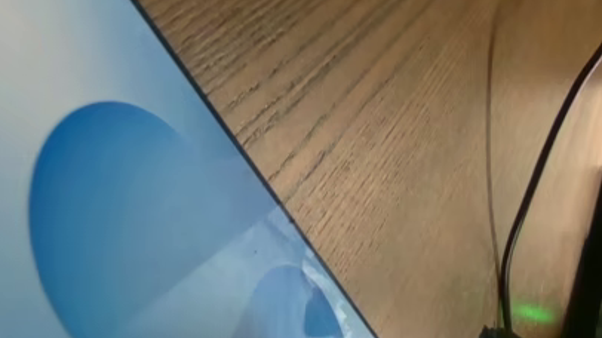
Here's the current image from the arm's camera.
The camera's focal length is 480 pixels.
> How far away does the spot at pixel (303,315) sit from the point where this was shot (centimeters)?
About 12.9 centimeters.
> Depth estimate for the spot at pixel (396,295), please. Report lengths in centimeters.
About 17.9 centimeters.
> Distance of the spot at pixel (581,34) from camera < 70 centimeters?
Yep.
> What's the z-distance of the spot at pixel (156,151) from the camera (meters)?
About 0.097 meters.
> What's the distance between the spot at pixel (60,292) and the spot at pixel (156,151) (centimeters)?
About 3.1 centimeters.
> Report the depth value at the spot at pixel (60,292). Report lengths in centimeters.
About 8.1 centimeters.
